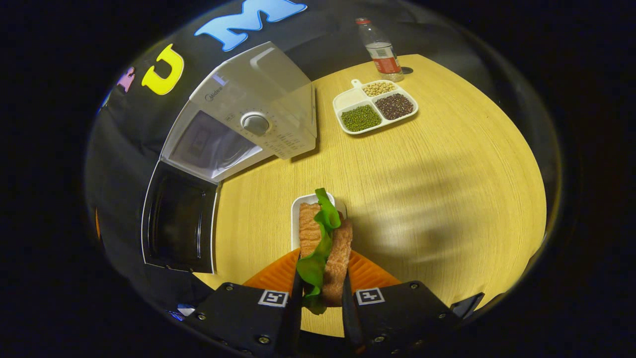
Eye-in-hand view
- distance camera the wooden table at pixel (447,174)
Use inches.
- 6.4in
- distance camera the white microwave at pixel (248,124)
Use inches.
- 8.0in
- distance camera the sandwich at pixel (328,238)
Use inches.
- 4.2in
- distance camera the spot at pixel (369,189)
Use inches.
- 8.6in
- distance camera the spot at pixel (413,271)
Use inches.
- 5.6in
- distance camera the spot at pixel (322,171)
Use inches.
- 10.9in
